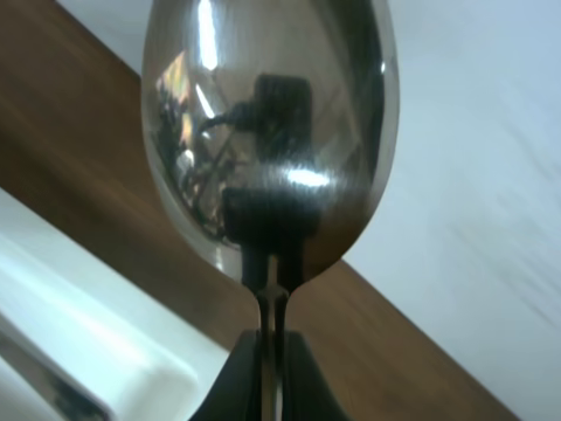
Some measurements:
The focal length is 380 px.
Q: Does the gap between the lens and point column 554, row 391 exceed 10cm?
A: yes
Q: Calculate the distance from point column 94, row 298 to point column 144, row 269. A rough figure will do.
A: 6cm
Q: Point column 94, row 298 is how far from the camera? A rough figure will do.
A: 20cm
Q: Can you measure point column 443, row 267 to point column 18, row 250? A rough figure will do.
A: 28cm
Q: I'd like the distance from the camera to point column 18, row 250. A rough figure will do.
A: 20cm
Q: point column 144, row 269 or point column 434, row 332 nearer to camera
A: point column 144, row 269
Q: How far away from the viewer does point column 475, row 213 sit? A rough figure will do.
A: 24cm
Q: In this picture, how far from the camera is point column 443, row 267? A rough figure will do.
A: 29cm
